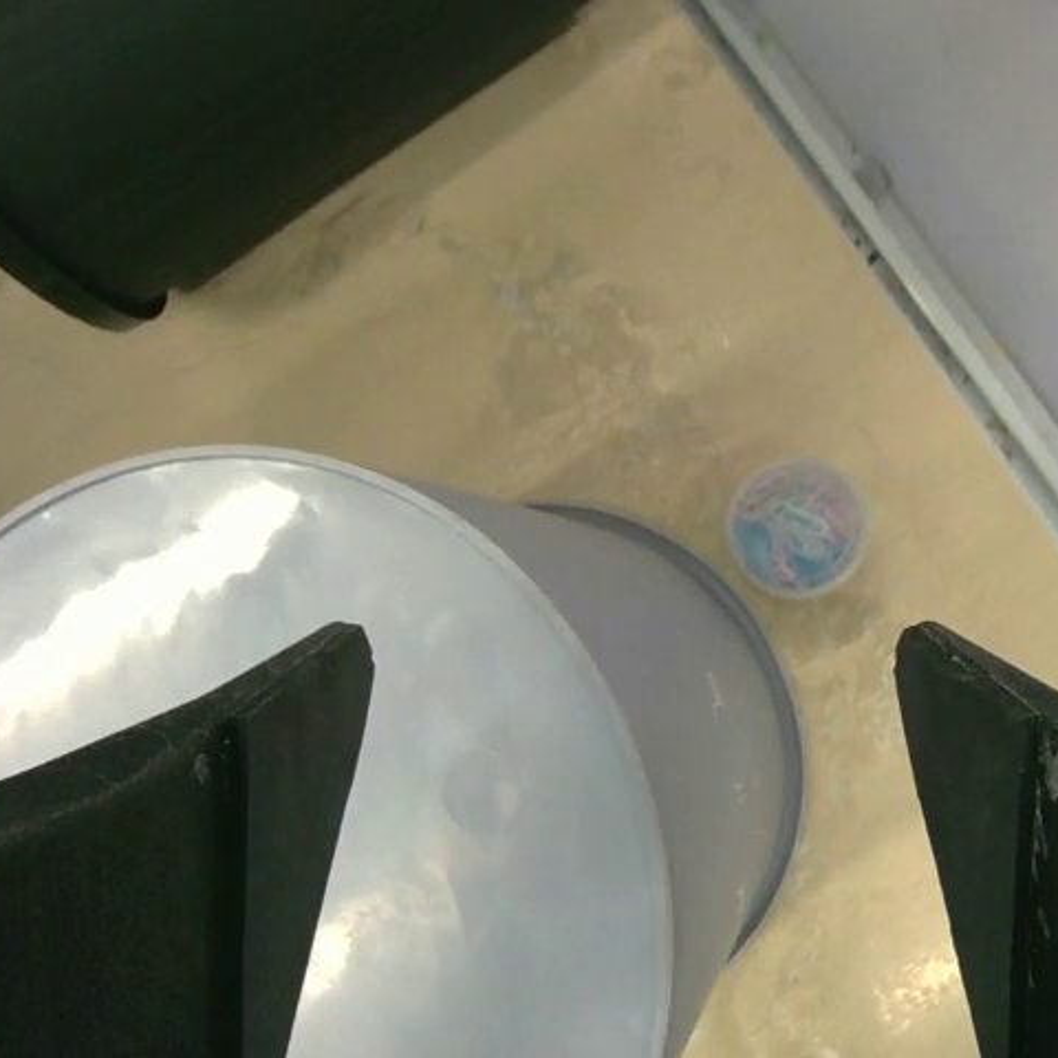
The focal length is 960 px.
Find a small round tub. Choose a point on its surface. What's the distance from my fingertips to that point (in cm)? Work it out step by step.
Where the fingertips would meet: at (632, 643), depth: about 15.0 cm
Small round tub: at (799, 525), depth: about 41.4 cm
Forward = object depth - fingertip depth = 41.4 - 15.0 = 26.4 cm
Right of the fingertips: about 7.0 cm
Down from the fingertips: about -2.3 cm
Straight-line distance = sqrt(forward^2 + right^2 + down^2) = sqrt(26.4^2 + 7.0^2 + (-2.3)^2) = 27.4 cm
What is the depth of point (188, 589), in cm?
19.6
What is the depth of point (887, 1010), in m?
0.419
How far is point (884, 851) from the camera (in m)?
0.427
